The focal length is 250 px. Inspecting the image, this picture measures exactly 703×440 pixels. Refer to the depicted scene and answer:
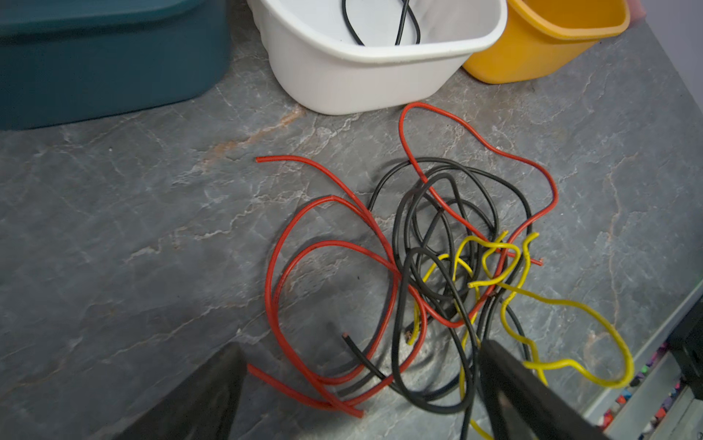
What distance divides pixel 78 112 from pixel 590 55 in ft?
1.649

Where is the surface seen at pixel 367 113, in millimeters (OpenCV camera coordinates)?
(9, -74, 191)

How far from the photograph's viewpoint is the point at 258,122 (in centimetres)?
16.3

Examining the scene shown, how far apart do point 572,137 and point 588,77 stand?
0.349 ft

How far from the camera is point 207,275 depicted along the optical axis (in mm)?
134

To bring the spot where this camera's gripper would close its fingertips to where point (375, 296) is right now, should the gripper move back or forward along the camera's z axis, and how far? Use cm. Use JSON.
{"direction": "forward", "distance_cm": 6.3}

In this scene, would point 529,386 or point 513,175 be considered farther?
point 513,175

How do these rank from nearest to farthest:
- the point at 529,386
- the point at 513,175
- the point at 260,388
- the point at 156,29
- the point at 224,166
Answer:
1. the point at 529,386
2. the point at 156,29
3. the point at 260,388
4. the point at 224,166
5. the point at 513,175

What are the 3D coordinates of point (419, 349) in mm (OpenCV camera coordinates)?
(37, 73, 144)

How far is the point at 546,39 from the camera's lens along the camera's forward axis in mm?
184

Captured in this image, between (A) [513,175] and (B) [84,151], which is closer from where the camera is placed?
(B) [84,151]

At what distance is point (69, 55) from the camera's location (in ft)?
0.312

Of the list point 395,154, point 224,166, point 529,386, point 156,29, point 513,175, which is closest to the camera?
point 529,386

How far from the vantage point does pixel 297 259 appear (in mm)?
147

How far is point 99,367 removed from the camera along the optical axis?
4.43 inches

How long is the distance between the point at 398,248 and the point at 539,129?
20.2 centimetres

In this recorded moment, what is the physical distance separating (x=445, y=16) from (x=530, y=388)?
9.45 inches

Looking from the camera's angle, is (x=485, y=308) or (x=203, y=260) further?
(x=485, y=308)

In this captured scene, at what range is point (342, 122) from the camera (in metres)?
0.182

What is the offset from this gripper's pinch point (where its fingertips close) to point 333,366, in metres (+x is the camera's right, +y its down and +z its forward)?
(-0.012, 0.029, 0.046)

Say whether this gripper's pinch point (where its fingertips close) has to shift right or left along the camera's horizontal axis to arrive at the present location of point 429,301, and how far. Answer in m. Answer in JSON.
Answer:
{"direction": "right", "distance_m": 0.047}

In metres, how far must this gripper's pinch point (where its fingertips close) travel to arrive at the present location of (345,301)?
0.058

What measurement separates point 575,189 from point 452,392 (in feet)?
0.715

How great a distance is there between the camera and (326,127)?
0.177 metres

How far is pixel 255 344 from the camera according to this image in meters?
0.132

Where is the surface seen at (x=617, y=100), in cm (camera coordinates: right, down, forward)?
(32.6, -13.5, 30.8)

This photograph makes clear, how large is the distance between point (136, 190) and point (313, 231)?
0.319ft
